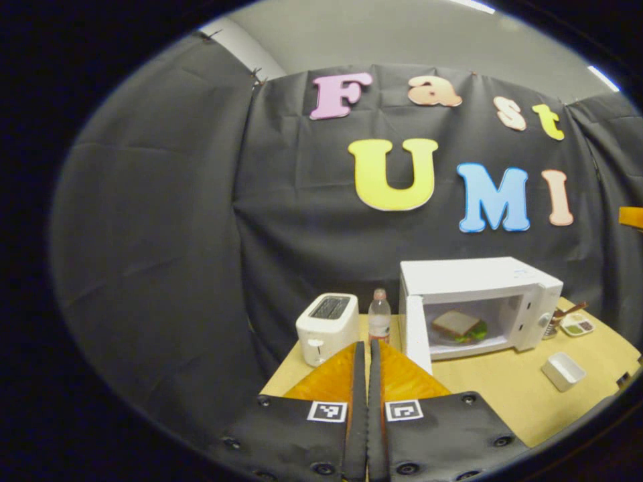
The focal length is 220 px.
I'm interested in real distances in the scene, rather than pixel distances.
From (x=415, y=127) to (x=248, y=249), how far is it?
2.955 feet

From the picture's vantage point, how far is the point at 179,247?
619mm

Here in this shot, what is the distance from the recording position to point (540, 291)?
30.5 cm

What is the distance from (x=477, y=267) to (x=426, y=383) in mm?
582

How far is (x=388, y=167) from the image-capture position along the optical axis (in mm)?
740

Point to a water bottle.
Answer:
(378, 316)

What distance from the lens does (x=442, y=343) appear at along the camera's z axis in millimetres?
479

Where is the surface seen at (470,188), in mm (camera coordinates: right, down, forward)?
(559, -239, 654)

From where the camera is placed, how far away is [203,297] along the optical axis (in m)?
0.695

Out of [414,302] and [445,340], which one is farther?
[445,340]

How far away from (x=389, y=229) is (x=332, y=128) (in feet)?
1.743

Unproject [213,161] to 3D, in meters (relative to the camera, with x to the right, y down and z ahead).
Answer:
(-0.446, -0.349, 0.721)

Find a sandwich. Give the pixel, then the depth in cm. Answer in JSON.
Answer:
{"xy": [459, 325], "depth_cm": 50.0}

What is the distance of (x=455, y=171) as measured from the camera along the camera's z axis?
0.666 m

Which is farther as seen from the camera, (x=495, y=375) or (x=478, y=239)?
(x=478, y=239)

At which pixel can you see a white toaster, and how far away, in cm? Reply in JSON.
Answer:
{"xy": [327, 328], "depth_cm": 46.3}

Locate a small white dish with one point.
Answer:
(563, 369)

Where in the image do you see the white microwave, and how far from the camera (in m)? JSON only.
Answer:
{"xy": [481, 278], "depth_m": 0.407}

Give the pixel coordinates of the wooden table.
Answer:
(504, 395)

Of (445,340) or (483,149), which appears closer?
(445,340)

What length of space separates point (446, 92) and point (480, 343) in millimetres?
1157

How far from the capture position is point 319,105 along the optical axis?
0.794 metres

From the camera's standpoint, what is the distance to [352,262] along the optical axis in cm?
78.5
